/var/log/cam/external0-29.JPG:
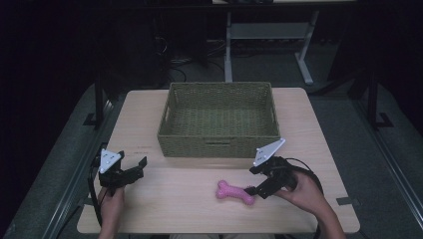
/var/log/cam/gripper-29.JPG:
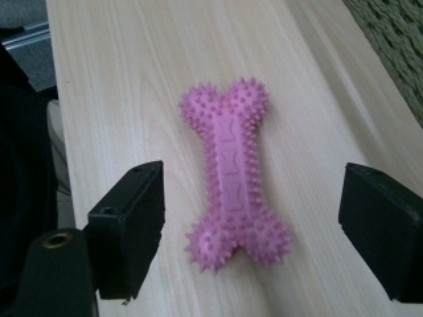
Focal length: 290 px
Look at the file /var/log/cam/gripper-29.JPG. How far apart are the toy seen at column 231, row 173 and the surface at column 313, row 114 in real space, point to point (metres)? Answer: 0.079 meters
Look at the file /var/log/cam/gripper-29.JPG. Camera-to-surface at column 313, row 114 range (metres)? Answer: 0.198 meters
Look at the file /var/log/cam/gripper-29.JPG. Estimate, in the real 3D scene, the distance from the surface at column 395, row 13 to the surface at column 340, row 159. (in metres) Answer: 0.098 meters
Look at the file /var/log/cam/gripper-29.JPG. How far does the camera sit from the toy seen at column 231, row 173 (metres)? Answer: 0.164 meters
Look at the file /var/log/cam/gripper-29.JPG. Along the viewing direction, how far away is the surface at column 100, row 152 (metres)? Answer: 0.211 meters
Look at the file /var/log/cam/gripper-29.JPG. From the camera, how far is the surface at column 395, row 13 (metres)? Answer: 0.175 meters
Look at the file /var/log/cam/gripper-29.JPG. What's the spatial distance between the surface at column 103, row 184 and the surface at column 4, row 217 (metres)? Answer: 0.129 meters
